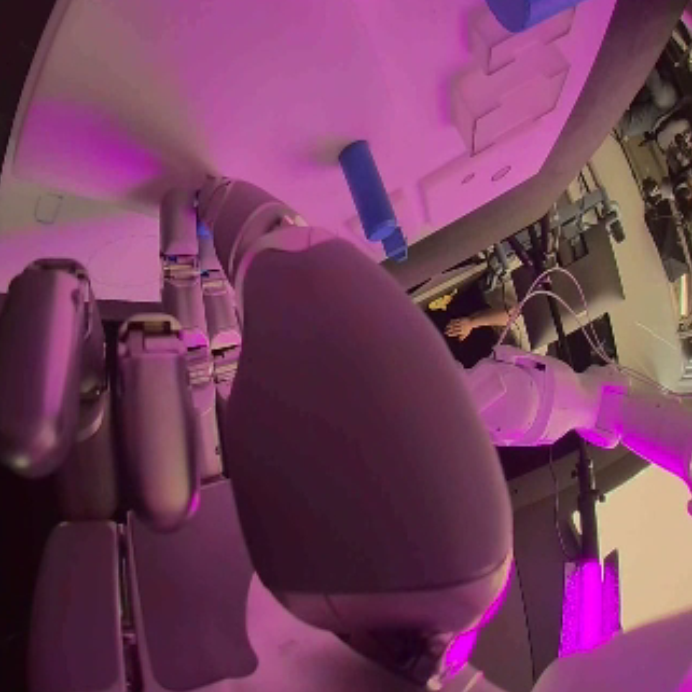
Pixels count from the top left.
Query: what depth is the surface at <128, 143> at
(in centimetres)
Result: roughly 7.7 centimetres
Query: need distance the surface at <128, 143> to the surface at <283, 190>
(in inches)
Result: roughly 3.6 inches
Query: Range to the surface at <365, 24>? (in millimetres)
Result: roughly 81 millimetres
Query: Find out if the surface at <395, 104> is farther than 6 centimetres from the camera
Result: yes
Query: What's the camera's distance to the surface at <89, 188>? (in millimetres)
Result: roughly 82 millimetres
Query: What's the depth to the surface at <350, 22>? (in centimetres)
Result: roughly 7.8 centimetres
